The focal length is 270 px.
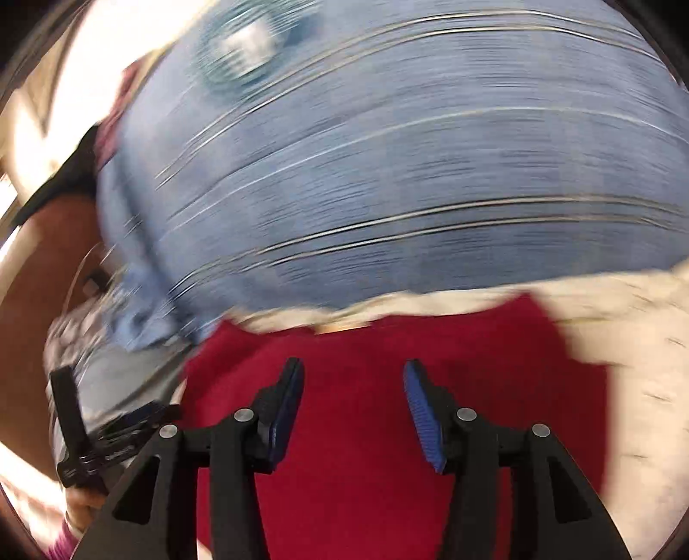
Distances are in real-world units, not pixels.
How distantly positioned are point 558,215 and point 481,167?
72 millimetres

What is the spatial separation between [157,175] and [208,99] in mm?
148

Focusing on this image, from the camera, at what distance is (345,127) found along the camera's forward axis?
7.35 inches

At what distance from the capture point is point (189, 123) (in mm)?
228

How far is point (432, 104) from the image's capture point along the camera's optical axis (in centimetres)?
15.4

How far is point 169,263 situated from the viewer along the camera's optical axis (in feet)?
1.167

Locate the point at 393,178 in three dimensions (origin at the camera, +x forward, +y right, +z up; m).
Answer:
(0.191, 0.037, 0.078)

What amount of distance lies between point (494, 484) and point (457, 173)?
0.187m

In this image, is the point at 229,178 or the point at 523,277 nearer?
the point at 523,277

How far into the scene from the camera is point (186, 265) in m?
0.332

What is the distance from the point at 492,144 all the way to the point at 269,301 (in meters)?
0.278

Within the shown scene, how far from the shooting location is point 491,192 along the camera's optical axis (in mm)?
165

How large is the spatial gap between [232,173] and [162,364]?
36.5cm

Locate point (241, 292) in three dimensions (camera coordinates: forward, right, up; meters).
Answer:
(0.310, -0.127, -0.015)

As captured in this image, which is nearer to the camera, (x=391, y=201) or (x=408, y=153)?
(x=408, y=153)

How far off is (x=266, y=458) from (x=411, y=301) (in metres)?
0.200

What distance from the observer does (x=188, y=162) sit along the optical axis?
254 mm

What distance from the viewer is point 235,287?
30.9 cm

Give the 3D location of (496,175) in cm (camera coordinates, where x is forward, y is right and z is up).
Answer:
(15.8, 10.9, 7.7)

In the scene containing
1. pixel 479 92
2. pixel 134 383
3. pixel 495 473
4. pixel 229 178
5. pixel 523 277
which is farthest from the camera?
pixel 134 383

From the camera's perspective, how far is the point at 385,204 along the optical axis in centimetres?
20.3

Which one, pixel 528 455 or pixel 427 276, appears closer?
pixel 528 455

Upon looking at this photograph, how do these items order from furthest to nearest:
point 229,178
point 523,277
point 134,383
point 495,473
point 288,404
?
point 134,383, point 229,178, point 523,277, point 288,404, point 495,473
